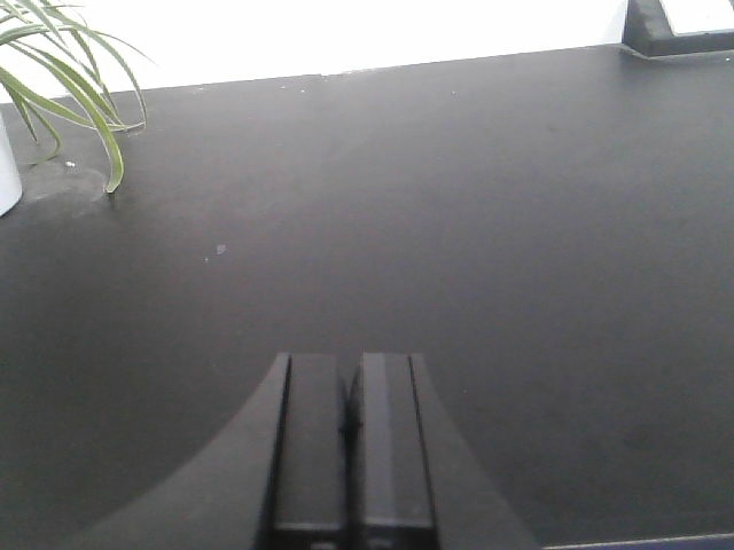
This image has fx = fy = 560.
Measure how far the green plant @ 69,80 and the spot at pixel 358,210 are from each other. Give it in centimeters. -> 32.6cm
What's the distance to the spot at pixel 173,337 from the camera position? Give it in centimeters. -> 35.7cm
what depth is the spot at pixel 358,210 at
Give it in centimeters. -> 47.9cm
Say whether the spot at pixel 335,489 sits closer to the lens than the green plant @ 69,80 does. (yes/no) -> Yes
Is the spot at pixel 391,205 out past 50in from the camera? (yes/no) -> No
